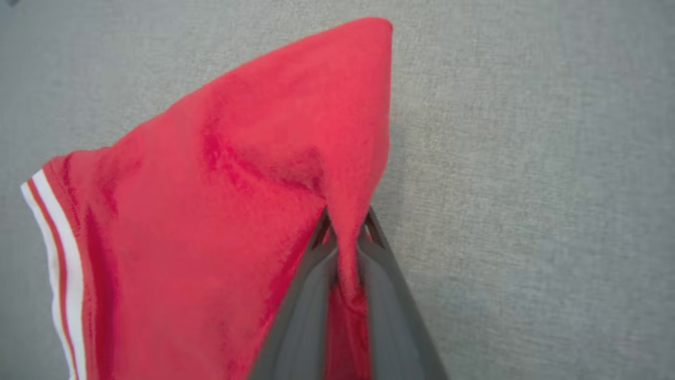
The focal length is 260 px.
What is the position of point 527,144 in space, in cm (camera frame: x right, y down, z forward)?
(10.5, -2.5, 14.4)

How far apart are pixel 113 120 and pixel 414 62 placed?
0.810ft

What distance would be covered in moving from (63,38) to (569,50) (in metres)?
0.485

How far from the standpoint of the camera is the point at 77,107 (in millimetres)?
233

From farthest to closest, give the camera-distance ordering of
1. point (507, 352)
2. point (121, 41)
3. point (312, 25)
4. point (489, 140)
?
point (121, 41) > point (312, 25) > point (489, 140) > point (507, 352)

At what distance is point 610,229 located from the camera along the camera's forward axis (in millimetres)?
126

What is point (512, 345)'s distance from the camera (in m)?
0.123

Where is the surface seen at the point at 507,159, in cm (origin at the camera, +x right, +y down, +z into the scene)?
(9.4, -1.7, 14.3)

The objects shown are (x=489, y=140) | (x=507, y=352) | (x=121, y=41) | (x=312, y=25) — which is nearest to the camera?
(x=507, y=352)

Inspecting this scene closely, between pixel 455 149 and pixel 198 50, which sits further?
pixel 198 50

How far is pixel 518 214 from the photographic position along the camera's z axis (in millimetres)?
136

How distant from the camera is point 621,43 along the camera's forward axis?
0.151 meters

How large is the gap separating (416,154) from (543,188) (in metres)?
0.068

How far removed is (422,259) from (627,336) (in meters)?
0.099

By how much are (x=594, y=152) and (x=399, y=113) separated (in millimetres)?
107

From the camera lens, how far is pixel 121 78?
228 mm

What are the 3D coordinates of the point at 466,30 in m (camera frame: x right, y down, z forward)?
(0.086, -0.106, 0.171)

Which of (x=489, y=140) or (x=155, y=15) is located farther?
(x=155, y=15)

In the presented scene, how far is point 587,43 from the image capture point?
155mm

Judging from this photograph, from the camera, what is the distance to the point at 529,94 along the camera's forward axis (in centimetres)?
15.1

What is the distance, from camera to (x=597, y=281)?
4.80 inches

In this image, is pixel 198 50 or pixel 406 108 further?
pixel 198 50

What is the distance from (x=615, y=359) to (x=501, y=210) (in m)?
0.084
